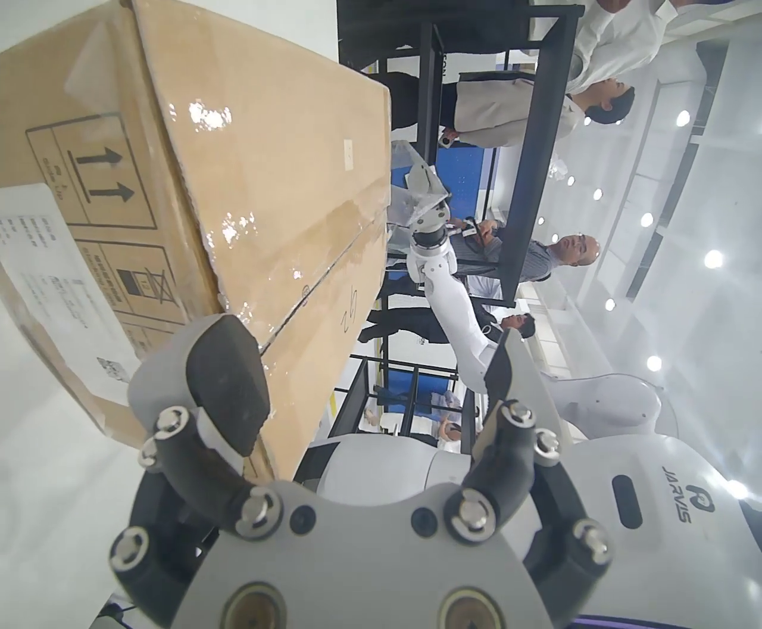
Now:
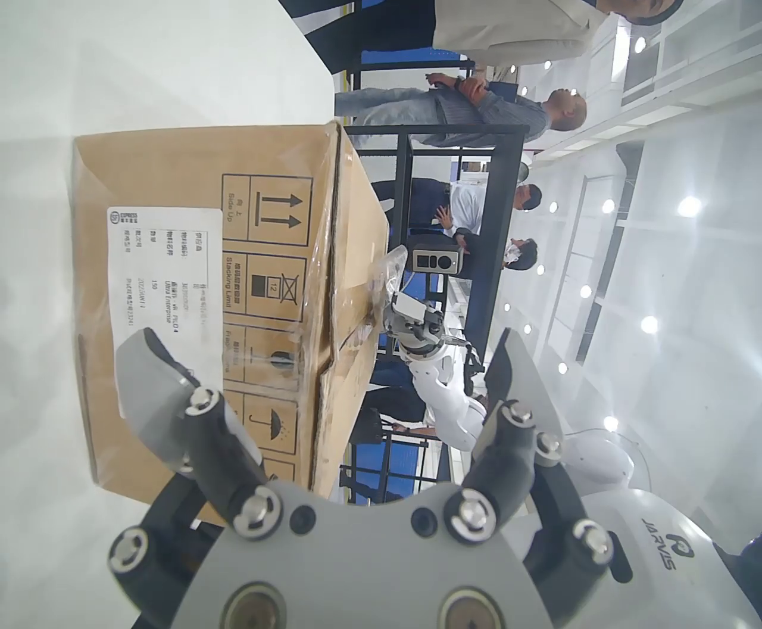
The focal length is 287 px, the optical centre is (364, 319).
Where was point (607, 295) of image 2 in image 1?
[671, 224]
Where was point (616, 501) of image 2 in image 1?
[637, 446]
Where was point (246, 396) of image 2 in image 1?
hidden
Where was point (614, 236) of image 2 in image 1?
[686, 155]
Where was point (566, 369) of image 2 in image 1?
[614, 306]
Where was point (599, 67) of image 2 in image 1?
out of view
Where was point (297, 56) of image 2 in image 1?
out of view
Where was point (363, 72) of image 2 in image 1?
out of view
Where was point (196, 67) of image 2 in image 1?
out of view
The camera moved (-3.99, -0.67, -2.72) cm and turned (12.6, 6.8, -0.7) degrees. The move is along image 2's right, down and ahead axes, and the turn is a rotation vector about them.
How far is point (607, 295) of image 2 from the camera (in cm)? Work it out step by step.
Match in image 1: (671, 224)
Lens distortion: too large to triangulate
Estimated depth ≈ 495.9 cm
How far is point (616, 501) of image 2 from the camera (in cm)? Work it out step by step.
Match in image 1: (637, 446)
Lens distortion: too large to triangulate
Estimated depth ≈ 39.4 cm
